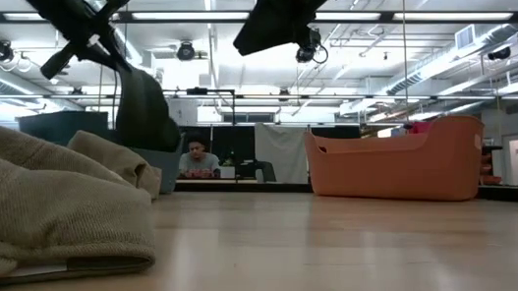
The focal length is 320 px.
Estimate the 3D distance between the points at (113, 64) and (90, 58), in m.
0.034
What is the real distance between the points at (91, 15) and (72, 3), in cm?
3.0
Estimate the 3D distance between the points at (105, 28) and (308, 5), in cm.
29.4
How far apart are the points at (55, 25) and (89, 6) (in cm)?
6.4
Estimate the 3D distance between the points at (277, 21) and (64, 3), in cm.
30.0
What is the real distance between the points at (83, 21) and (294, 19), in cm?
30.0
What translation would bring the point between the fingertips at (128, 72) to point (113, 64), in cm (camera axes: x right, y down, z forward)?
-1.7, -0.7, -2.4
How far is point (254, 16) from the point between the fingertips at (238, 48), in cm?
4.7
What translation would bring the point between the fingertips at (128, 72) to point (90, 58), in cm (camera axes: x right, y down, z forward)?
-4.4, -1.1, -4.4
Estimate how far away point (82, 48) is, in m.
0.484
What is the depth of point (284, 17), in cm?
37.5
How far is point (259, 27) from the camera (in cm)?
39.5
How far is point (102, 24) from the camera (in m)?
0.484
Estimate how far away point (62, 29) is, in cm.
46.7
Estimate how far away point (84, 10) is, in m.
0.468
